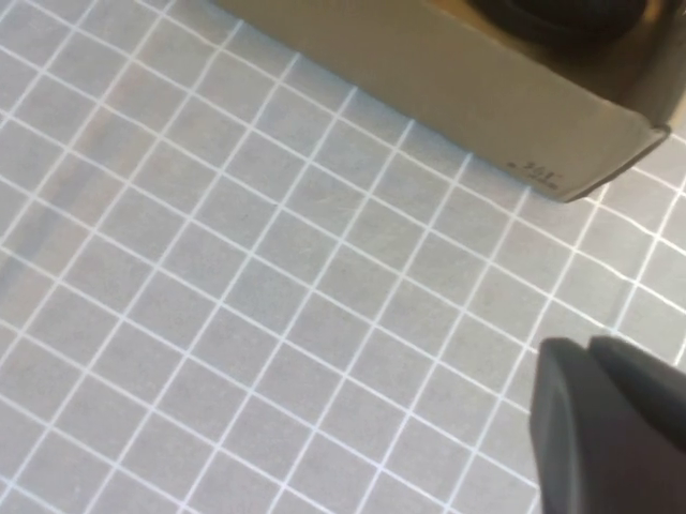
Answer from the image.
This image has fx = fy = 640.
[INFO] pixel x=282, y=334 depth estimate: 0.424 metres
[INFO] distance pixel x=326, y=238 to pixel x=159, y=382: 0.144 metres
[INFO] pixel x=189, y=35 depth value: 0.466 metres
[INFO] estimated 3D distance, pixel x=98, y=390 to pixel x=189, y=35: 0.254 metres
